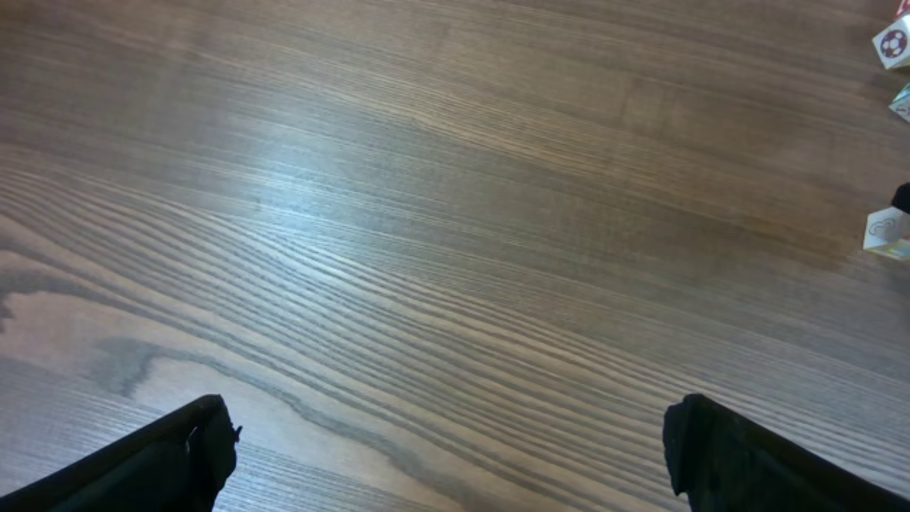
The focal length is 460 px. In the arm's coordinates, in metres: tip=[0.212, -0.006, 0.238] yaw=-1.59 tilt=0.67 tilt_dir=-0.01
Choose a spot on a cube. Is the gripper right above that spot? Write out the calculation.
Cube: at (886, 242)
Where the gripper would land: (457, 375)
Error right in the image ≈ 0.322 m
Error up in the image ≈ 0.099 m
Image right, in the arm's axes = (cos(yaw), sin(yaw)) = (cos(-1.59), sin(-1.59)) = (-0.019, -1.000)
Image up, in the arm's axes = (-sin(yaw), cos(yaw)) = (1.000, -0.019)
Move = error right × image right + error up × image up = 0.322 × (-0.019, -1.000) + 0.099 × (1.000, -0.019) = (0.093, -0.324) m
New position = tip + move = (0.212, -0.006) + (0.093, -0.324) = (0.305, -0.330) m
Distance to move = √(0.093² + (-0.324)²) = 0.337 m
Lined up (within 0.02 m)? 0.337 ≥ 0.02, so no
